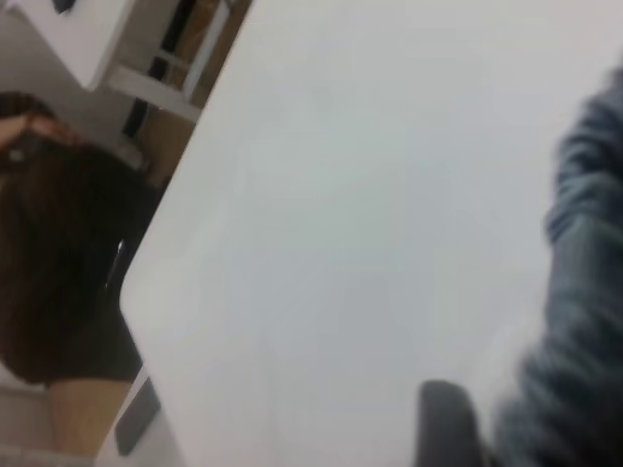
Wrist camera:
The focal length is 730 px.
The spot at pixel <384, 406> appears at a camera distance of 14.2 inches.
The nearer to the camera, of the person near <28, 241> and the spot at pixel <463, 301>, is the spot at pixel <463, 301>.
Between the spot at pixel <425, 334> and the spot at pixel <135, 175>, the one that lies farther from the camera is the spot at pixel <135, 175>.
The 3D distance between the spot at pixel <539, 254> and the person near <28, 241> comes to 60.5 inches.
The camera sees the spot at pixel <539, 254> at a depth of 12.3 inches.
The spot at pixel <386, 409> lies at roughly 14.1 inches from the camera.
